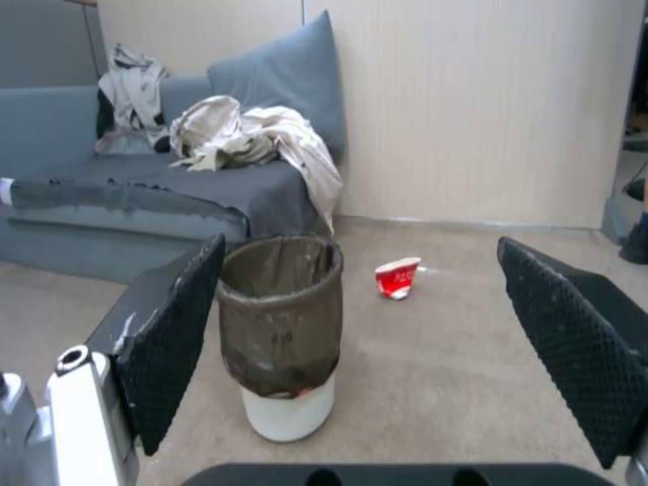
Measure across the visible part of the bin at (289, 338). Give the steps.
Real size ≈ 21.9 cm
Endpoints: (221, 337), (340, 339)
Size in the image = √((340 − 221)² + (339 − 337)²) = 119 px
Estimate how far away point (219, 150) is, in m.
1.209
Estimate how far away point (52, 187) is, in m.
1.206
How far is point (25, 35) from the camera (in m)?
1.581
